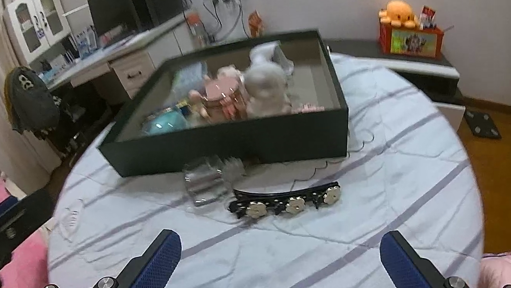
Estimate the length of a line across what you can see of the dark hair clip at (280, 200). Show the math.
Actual size ≈ 9.2 cm
Edge pixels: (229, 205), (340, 196)
Size in pixels = √((340 − 229)² + (205 − 196)²) = 111 px
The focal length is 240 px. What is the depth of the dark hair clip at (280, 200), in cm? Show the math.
Depth = focal length × actual size / size in pixels = 240 × 9.2 / 111 = 19.9 cm
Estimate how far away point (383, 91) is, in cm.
27.5
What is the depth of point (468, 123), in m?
1.13
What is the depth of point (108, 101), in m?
1.98
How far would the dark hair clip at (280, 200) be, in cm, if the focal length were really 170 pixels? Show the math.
Depth = focal length × actual size / size in pixels = 170 × 9.2 / 111 = 14.1 cm
